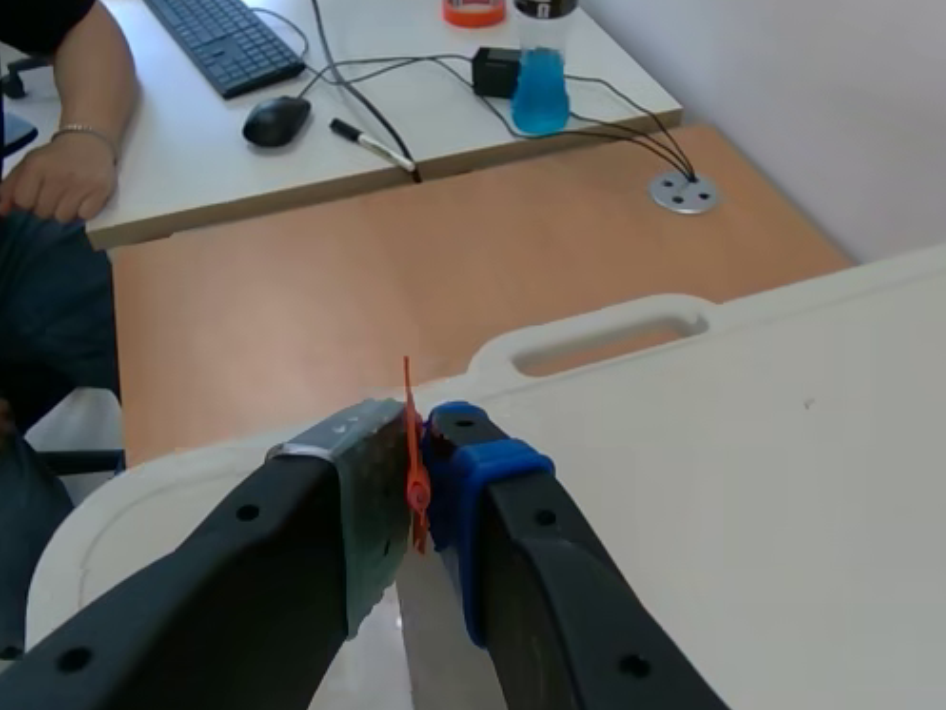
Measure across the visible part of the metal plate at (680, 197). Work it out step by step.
True size ≈ 7.3 cm
Edge pixels: (649, 190), (717, 196)
Size in pixels = √((717 − 649)² + (196 − 190)²) = 68 px
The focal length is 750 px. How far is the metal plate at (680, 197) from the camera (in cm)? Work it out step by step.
Distance = focal length × true size ÷ size in pixels = 750 × 7.3 ÷ 68 = 80.5 cm
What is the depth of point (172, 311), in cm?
70.2
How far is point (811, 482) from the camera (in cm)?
31.5
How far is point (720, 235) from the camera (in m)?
0.76
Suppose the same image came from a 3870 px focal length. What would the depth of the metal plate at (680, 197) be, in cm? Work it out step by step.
Distance = focal length × true size ÷ size in pixels = 3870 × 7.3 ÷ 68 = 415.5 cm
